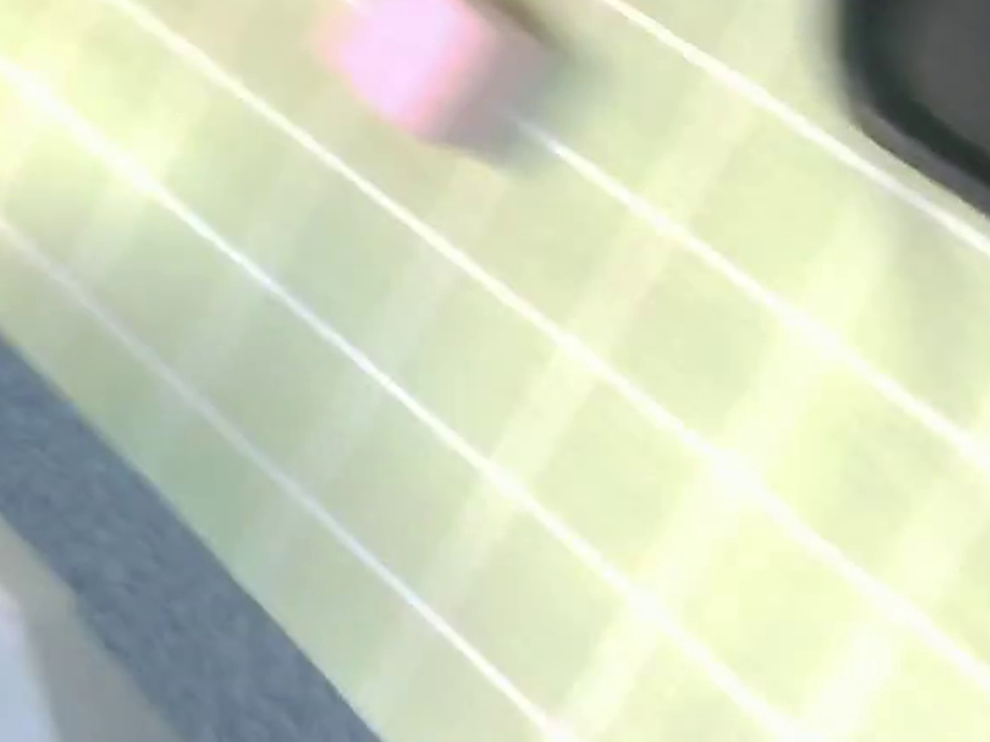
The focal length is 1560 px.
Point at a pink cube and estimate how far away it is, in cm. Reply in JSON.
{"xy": [431, 49], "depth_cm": 39.2}
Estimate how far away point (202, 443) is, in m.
0.455
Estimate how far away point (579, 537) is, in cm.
39.9
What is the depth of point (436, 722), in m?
0.412
